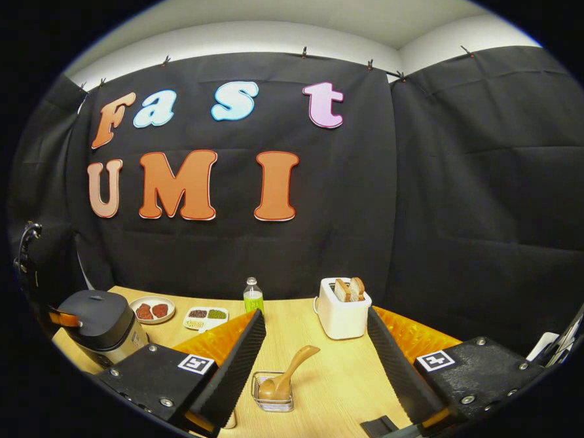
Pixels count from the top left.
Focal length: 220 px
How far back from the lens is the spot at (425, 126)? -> 71.7 centimetres.
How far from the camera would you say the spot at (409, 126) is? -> 80.8 centimetres.
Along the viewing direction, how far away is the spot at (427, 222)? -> 71.8 centimetres.
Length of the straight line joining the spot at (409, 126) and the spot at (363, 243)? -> 69.2 centimetres.
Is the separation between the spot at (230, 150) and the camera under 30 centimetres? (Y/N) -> N.
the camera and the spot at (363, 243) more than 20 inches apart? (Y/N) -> Y.
